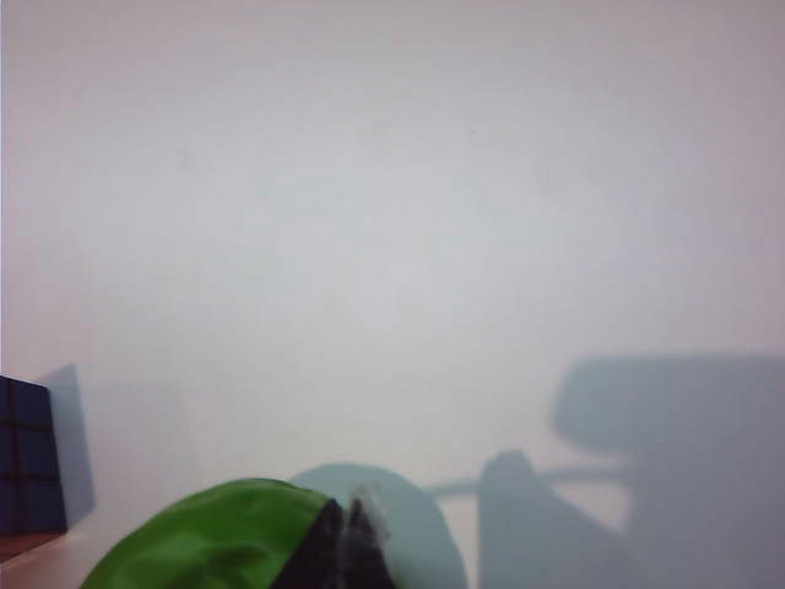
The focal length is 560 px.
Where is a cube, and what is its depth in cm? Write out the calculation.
Position in the image: (31, 491)
Edges: (33, 384), (33, 547)
Size in pixels = 547 - 384 = 163 px
Actual size ~ 5.8 cm
Depth = focal length * actual size / size in pixels = 560 * 5.8 / 163 = 19.9 cm
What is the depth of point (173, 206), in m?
0.239
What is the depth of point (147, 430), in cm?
20.6
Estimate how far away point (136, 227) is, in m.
0.240
